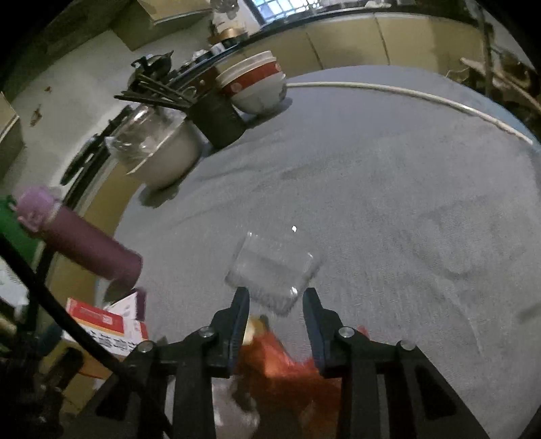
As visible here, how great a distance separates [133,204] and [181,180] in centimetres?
20.3

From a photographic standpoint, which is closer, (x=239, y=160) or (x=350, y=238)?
(x=350, y=238)

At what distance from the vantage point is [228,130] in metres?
0.312

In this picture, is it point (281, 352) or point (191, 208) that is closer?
point (281, 352)

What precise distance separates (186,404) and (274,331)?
0.105 meters

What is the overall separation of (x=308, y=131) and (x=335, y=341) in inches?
10.05

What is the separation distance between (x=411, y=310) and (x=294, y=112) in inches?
12.57

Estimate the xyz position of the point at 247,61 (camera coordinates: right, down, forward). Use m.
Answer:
(-0.041, -0.282, 0.241)

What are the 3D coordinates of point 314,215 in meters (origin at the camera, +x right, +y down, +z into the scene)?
(0.036, -0.020, 0.179)

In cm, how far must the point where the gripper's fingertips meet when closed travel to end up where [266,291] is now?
3.4

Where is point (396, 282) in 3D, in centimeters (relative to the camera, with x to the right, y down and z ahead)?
(8.3, 3.0, 12.1)

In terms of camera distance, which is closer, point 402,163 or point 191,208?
point 402,163

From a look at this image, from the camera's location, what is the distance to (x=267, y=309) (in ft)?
0.506

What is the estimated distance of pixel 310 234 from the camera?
0.171 m

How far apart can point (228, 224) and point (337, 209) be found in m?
0.115

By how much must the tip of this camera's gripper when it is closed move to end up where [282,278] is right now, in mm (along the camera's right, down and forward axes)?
(7, -5, 33)

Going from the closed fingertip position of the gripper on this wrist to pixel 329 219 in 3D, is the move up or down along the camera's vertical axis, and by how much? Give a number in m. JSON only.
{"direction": "up", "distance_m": 0.052}

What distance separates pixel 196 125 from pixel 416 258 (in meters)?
0.367

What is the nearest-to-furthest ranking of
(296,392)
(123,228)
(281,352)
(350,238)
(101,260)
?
(296,392) → (281,352) → (350,238) → (101,260) → (123,228)

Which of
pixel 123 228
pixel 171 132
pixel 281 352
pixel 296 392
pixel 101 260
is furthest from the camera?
pixel 123 228

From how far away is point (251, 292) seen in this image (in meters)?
0.168

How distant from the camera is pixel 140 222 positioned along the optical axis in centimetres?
35.1

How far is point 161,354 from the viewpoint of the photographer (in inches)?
2.53

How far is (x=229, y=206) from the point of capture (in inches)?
9.35

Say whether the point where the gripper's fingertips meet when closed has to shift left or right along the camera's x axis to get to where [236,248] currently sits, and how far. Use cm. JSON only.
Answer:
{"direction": "left", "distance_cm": 3.7}

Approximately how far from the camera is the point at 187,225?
0.853 ft

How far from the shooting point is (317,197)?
18.7 centimetres
